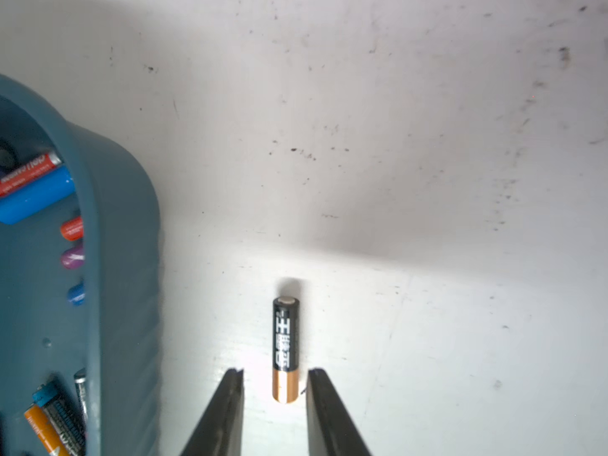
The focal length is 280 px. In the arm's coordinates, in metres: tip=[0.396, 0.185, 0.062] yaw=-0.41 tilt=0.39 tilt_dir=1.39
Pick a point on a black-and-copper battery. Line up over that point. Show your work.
Black-and-copper battery: at (285, 304)
Where the gripper would land: (278, 326)
Gap right in the image: about 0.004 m
Gap up in the image: about 0.011 m
Image right, in the arm's axes = (cos(yaw), sin(yaw)) = (cos(-0.41), sin(-0.41)) = (0.917, -0.399)
Image up, in the arm's axes = (-sin(yaw), cos(yaw)) = (0.399, 0.917)
Move = gap right * image right + gap up * image up = 0.004 * (0.917, -0.399) + 0.011 * (0.399, 0.917) = (0.008, 0.008) m
Goal = tip + move = (0.396, 0.185) + (0.008, 0.008) = (0.404, 0.193) m
Length of the move = sqrt(0.008^2 + 0.008^2) = 0.011 m
Lined up to begin with (within 0.02 m)? 0.011 < 0.02, so yes
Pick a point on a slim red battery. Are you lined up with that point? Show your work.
Slim red battery: at (45, 163)
Where the gripper would land: (278, 326)
Gap right in the image: about -0.121 m
Gap up in the image: about 0.075 m
Image right, in the arm's axes = (cos(yaw), sin(yaw)) = (cos(-0.41), sin(-0.41)) = (0.917, -0.399)
Image up, in the arm's axes = (-sin(yaw), cos(yaw)) = (0.399, 0.917)
Move = gap right * image right + gap up * image up = -0.121 * (0.917, -0.399) + 0.075 * (0.399, 0.917) = (-0.081, 0.117) m
Goal = tip + move = (0.396, 0.185) + (-0.081, 0.117) = (0.315, 0.302) m
Length of the move = sqrt((-0.081)^2 + 0.117^2) = 0.142 m
Lined up (within 0.02 m)? 0.142 >= 0.02, so no
